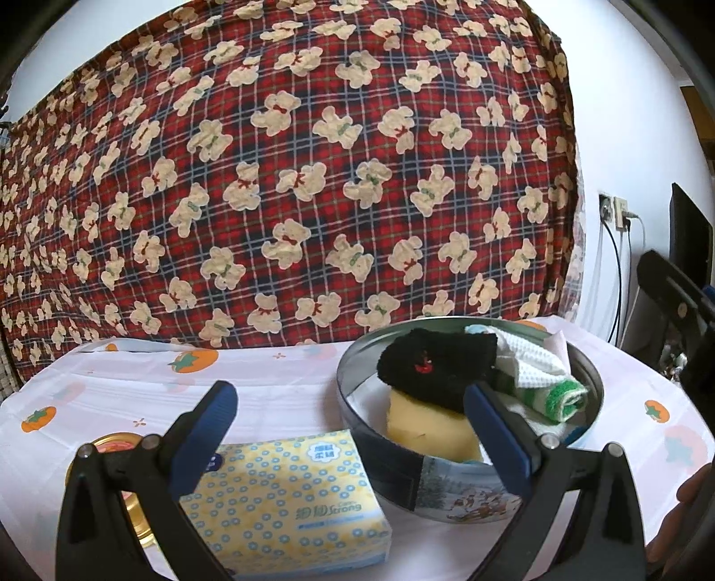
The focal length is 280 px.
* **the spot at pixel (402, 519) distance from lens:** 14.9 centimeters
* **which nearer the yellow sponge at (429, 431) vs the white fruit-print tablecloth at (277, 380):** The yellow sponge
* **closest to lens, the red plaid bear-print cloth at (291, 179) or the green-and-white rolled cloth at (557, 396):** The green-and-white rolled cloth
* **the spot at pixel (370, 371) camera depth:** 33.3 centimeters
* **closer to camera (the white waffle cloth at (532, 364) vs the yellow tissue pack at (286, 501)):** The yellow tissue pack
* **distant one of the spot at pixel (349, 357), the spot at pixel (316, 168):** The spot at pixel (316, 168)
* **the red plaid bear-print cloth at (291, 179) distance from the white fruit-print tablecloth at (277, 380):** 28.6 centimeters
